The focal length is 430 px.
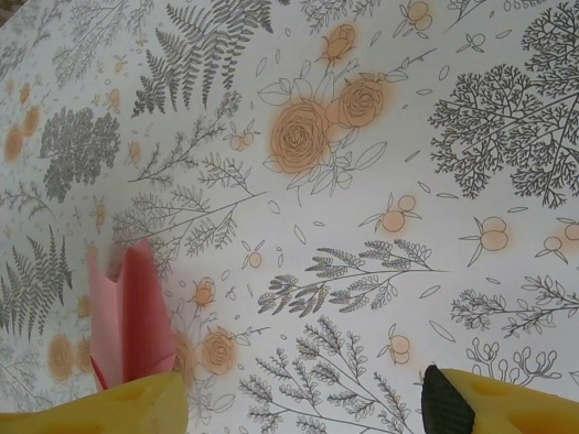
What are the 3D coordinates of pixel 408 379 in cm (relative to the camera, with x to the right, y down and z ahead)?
(5.7, 7.8, 20.1)

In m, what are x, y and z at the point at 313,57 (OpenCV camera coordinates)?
(0.014, -0.093, 0.252)

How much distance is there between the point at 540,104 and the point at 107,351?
1.079 ft

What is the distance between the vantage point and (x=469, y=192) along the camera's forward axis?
0.639ft

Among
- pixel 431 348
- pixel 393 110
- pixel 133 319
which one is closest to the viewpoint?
pixel 431 348

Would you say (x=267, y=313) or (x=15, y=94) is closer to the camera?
(x=267, y=313)

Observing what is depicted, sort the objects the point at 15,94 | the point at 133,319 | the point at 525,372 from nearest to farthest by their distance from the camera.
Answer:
the point at 525,372 → the point at 133,319 → the point at 15,94

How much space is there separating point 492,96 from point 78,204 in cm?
33.6

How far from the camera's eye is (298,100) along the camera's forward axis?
0.837ft

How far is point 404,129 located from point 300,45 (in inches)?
3.48

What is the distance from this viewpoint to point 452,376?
0.08 meters

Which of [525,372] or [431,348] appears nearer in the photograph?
[525,372]

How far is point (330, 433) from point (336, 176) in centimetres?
13.6

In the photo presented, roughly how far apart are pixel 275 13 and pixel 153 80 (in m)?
0.12

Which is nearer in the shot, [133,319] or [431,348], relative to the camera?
[431,348]

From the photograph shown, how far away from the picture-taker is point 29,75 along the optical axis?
457 mm

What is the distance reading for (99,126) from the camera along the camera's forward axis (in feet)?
1.22

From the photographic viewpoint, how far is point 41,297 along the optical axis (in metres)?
0.40

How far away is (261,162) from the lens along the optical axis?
0.875ft

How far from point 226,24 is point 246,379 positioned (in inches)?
9.15

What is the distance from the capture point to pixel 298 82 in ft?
0.84

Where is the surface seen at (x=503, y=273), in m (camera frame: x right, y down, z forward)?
(0.093, 0.025, 0.183)

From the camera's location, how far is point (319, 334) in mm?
232
